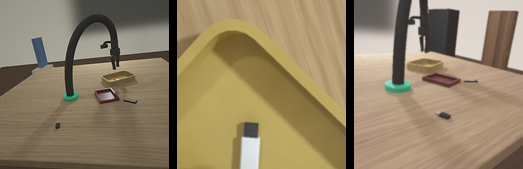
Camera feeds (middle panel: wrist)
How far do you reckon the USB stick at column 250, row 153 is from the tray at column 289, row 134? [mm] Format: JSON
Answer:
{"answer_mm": 37}
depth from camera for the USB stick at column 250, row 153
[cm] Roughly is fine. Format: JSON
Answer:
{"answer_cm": 21}
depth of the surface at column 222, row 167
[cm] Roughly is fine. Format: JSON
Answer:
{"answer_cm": 22}
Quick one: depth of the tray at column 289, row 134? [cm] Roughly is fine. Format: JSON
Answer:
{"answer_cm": 22}
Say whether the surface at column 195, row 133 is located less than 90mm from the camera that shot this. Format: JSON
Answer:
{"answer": false}
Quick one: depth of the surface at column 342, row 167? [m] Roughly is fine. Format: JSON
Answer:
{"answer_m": 0.22}
